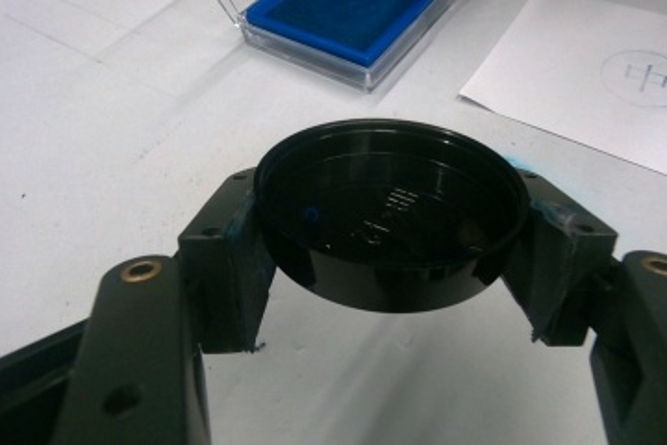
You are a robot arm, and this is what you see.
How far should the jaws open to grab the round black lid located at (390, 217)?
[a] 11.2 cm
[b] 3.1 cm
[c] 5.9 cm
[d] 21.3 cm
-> c
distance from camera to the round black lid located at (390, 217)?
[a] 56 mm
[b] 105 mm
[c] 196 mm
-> b
